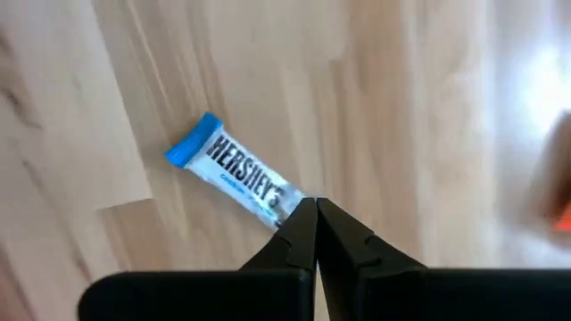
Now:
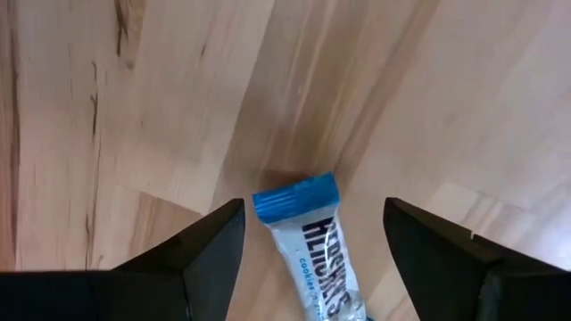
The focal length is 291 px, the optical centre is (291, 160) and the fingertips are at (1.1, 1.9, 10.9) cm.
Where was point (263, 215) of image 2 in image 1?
[179, 163]
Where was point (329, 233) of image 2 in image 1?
[227, 146]
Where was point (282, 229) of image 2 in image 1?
[194, 163]
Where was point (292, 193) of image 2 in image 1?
[189, 137]
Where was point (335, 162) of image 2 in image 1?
[206, 103]
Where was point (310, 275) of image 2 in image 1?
[235, 184]
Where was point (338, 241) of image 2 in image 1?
[239, 150]
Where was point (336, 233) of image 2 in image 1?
[233, 144]
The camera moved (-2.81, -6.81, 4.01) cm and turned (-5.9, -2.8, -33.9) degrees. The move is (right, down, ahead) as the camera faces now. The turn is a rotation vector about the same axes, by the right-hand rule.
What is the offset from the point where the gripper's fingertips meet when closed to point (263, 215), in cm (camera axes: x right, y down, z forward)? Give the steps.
In image 1: (179, 163)
Lens distortion: small
With the camera's turn undone = (179, 163) rotated by (5.9, 2.8, 33.9) degrees = (219, 76)
Parallax in y = 76 - 215 = -139 px
Pixels from centre = 76 - 160 = -84 px
Depth = (focal length * move down - pixels from centre * move ahead) / parallax = (291 * (-6.81) - (-84) * 4.01) / (-139) = (-1981.71 - (-336.84)) / (-139) = -1644.87 / (-139) = 11.8 cm
Right of the camera = (x - centre x) * depth / focal length = (263 - 291) * 11.8 / 291 = -1.1 cm
Down from the camera = (y - centre y) * depth / focal length = (215 - 160) * 11.8 / 291 = 2.2 cm
From the fingertips = (right, down, depth) - fingertips = (-1.1, 2.2, 11.8) - (1.1, 1.9, 10.9) = (-2.2, 0.3, 0.9) cm
Is that point where the fingertips would close? maybe
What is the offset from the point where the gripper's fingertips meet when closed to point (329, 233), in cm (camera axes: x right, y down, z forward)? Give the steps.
In image 1: (227, 146)
Lens distortion: small
With the camera's turn undone = (227, 146) rotated by (5.9, 2.8, 33.9) degrees = (267, 88)
Parallax in y = 88 - 233 = -145 px
Pixels from centre = 88 - 160 = -72 px
Depth = (focal length * move down - pixels from centre * move ahead) / parallax = (291 * (-6.81) - (-72) * 4.01) / (-145) = (-1981.71 - (-288.72)) / (-145) = -1692.99 / (-145) = 11.7 cm
Right of the camera = (x - centre x) * depth / focal length = (329 - 291) * 11.7 / 291 = 1.5 cm
Down from the camera = (y - centre y) * depth / focal length = (233 - 160) * 11.7 / 291 = 2.9 cm
From the fingertips = (right, down, depth) - fingertips = (1.5, 2.9, 11.7) - (1.1, 1.9, 10.9) = (0.4, 1.0, 0.8) cm
Is that point where the fingertips would close? maybe
